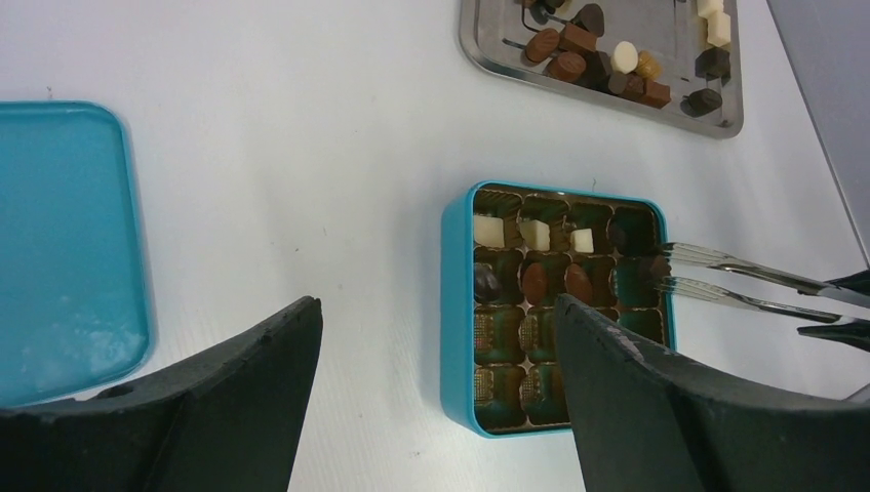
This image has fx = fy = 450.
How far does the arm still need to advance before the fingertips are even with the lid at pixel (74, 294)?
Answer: About 7.6 centimeters along the axis.
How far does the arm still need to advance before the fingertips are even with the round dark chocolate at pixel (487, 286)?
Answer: About 11.9 centimeters along the axis.
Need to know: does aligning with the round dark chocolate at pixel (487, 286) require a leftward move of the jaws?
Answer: No.
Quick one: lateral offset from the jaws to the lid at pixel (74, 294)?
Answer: 23.2 centimeters left, approximately.
